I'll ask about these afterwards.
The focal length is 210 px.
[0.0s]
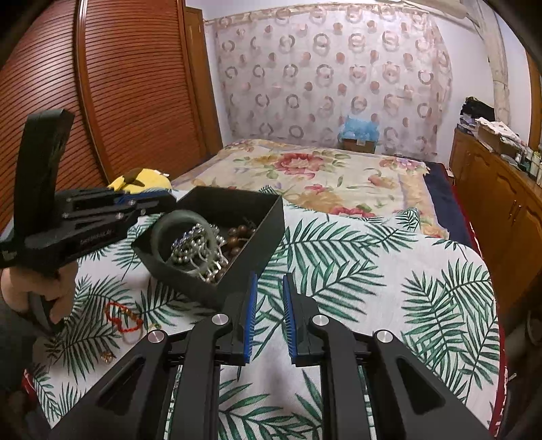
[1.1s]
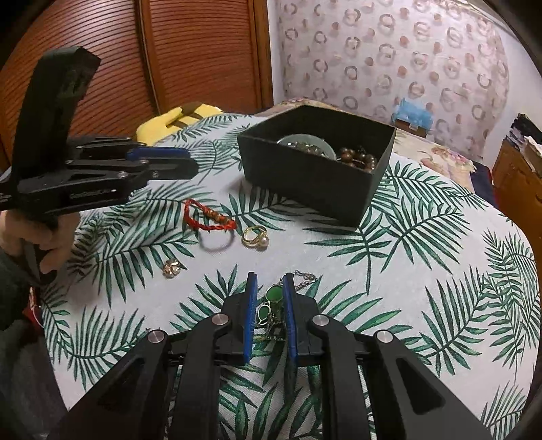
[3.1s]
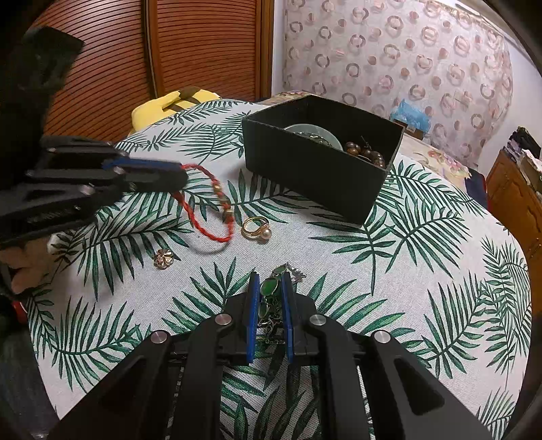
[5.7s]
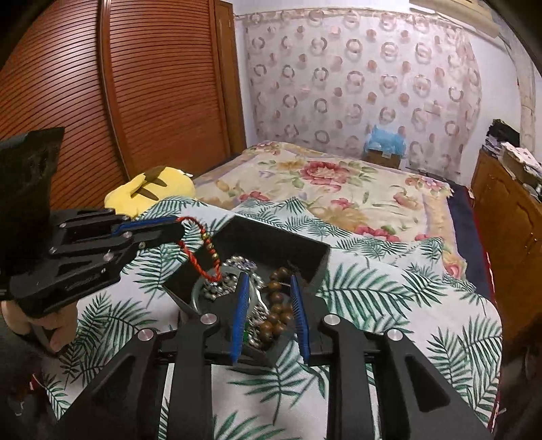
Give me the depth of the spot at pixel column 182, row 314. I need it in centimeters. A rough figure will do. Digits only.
22
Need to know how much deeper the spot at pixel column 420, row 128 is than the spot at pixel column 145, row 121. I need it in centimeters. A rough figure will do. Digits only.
58
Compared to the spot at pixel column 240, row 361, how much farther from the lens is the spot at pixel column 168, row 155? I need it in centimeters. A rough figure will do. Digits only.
75
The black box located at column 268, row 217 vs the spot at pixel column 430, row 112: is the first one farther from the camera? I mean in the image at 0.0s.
no
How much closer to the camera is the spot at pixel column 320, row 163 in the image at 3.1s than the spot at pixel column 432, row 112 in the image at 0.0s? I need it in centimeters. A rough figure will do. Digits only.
106
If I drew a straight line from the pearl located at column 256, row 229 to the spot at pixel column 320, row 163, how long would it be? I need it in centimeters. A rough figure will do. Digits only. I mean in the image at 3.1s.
7
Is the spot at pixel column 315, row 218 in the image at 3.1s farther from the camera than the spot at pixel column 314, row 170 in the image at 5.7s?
no
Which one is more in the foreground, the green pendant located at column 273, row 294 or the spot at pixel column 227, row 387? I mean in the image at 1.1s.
spot at pixel column 227, row 387
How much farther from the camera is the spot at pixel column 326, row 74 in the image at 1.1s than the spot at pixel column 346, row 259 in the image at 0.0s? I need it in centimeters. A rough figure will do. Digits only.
136
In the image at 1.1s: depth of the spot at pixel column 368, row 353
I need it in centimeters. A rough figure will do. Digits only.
6
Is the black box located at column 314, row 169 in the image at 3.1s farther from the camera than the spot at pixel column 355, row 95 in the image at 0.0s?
no
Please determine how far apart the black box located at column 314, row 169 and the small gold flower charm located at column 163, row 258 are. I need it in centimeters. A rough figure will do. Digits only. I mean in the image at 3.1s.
13
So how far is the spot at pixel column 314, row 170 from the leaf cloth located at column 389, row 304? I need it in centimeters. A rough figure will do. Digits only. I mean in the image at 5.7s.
100
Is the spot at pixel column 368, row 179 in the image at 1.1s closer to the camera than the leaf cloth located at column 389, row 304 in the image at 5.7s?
yes
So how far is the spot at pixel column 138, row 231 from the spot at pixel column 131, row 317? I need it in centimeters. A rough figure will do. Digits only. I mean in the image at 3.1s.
8
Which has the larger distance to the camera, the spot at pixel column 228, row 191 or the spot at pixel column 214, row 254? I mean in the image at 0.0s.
spot at pixel column 228, row 191
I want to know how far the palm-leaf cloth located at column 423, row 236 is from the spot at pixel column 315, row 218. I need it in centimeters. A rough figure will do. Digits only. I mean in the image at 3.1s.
11
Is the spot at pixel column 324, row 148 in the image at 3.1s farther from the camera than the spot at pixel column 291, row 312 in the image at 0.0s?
yes
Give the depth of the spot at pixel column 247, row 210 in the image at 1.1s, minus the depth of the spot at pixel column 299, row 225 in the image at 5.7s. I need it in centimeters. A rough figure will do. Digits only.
-55
